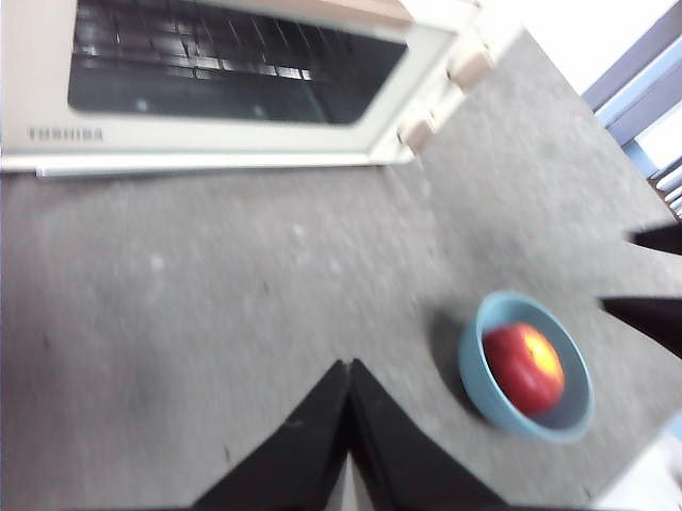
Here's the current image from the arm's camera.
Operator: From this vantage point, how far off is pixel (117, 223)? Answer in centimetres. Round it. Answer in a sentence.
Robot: Pixel (117, 223) appears at a camera distance of 35 cm.
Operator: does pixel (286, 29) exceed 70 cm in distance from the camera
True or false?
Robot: False
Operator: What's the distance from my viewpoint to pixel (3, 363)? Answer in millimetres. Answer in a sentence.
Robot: Along the camera's viewing axis, pixel (3, 363) is 267 mm out.
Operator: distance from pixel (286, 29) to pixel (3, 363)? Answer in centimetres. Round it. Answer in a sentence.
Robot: The distance separating pixel (286, 29) and pixel (3, 363) is roughly 25 cm.
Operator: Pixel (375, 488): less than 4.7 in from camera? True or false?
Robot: True
